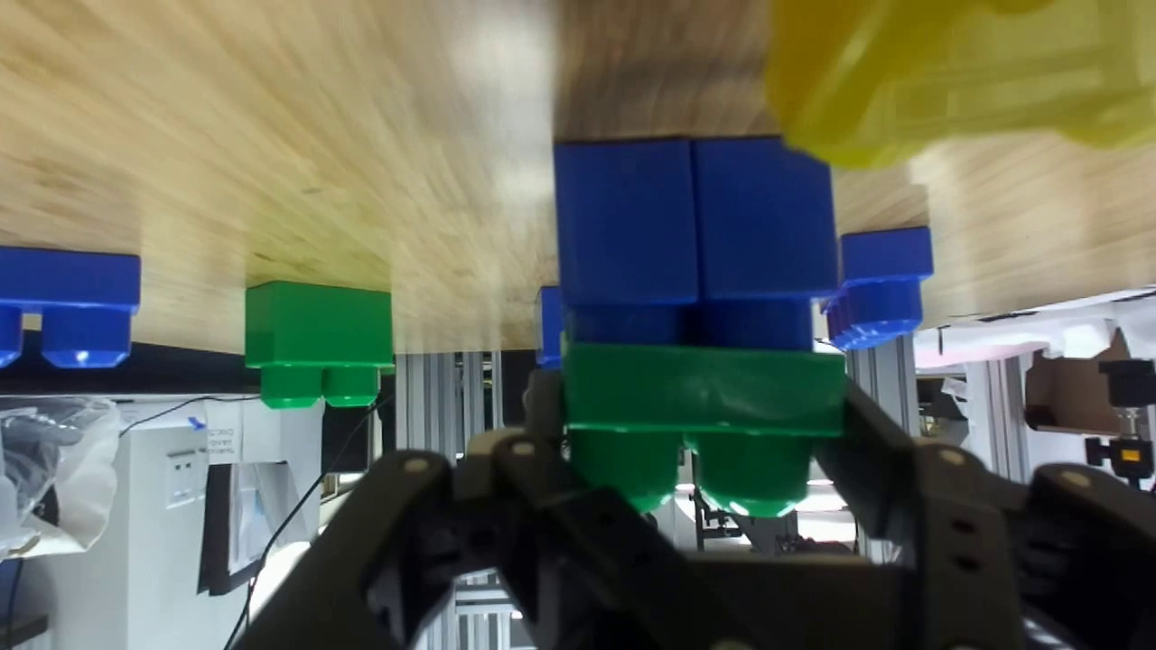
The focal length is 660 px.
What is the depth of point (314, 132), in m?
0.135
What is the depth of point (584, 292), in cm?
14.4
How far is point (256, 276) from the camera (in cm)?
28.5
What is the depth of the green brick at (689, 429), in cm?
14.1
